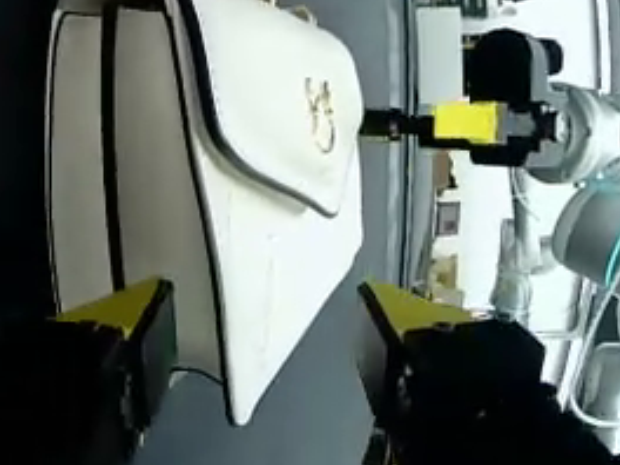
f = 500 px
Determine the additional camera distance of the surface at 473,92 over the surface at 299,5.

5.7 centimeters

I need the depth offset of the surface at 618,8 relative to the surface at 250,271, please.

414.7 centimeters

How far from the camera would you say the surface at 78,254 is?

13.9 centimeters

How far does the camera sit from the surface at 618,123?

42.7 centimeters

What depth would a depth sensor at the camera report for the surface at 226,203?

13.6 centimeters

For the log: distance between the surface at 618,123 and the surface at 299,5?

34.0 centimeters

